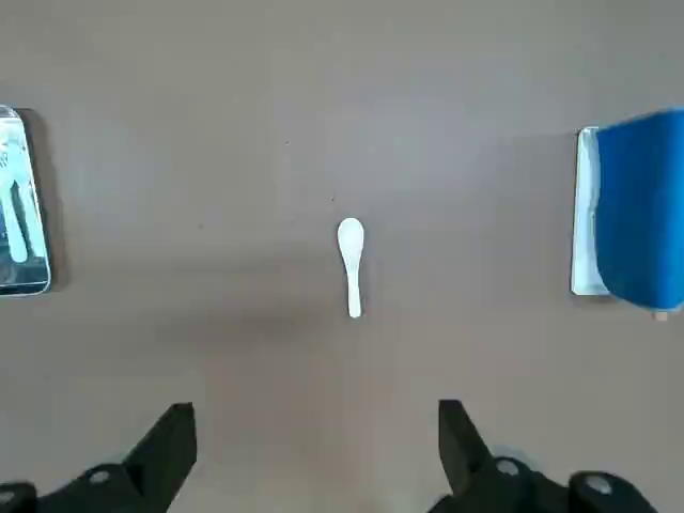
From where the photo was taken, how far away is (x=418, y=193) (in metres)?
0.59

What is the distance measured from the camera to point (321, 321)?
24.35 inches

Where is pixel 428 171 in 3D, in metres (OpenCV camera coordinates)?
(0.119, -0.122, 0.582)

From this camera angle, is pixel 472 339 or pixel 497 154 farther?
pixel 472 339

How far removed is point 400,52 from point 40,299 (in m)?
0.63

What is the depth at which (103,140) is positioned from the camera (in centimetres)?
57.8

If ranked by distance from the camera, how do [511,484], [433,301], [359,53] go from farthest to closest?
[433,301], [359,53], [511,484]

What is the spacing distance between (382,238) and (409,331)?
14.7cm

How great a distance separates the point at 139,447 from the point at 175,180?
53.5 cm

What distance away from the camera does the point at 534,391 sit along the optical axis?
2.081 feet

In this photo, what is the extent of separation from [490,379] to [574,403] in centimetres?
14.0

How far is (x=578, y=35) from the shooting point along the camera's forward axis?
552 millimetres

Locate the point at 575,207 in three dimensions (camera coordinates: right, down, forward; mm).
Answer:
(332, -72, 587)

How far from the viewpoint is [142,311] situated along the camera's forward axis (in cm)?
61.8

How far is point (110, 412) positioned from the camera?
644 mm

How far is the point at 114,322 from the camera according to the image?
2.036 ft

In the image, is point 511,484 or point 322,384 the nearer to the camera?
point 511,484

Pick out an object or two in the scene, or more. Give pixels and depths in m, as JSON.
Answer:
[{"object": "loose spoon", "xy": [352, 266], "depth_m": 0.594}]
